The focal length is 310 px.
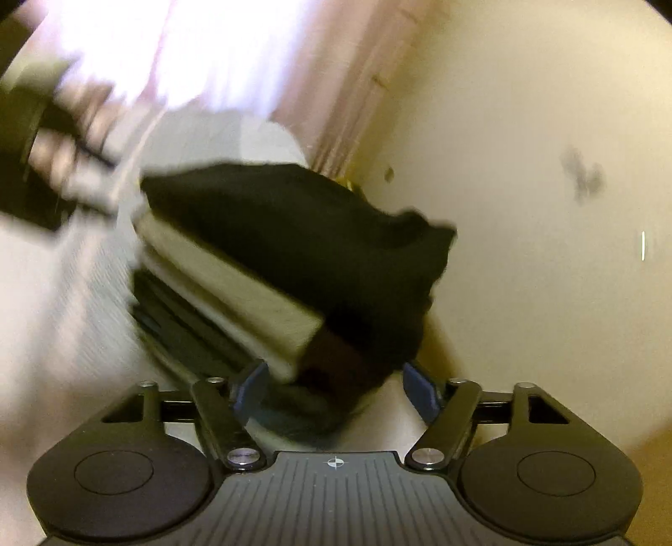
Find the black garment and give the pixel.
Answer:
[315, 235]

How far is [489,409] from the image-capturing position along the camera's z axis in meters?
0.08

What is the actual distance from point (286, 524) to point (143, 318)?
0.35 m

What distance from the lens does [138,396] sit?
0.07 metres

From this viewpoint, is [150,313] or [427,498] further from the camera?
[150,313]

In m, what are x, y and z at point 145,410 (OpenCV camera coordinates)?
(-0.052, 0.032, 0.067)

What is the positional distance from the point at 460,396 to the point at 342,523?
0.06m

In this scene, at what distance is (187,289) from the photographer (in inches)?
10.08

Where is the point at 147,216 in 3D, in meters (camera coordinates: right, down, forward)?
(-0.186, -0.072, 0.254)

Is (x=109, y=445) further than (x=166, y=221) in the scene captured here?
No

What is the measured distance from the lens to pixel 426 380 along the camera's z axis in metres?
0.10

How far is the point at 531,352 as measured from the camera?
760mm

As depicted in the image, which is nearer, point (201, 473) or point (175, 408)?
point (201, 473)

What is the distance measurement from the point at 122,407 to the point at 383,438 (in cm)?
32.9

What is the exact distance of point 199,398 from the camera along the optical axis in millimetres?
79

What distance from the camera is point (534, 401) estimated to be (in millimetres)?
77

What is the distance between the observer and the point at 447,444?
0.06 m

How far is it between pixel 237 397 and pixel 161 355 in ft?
1.02
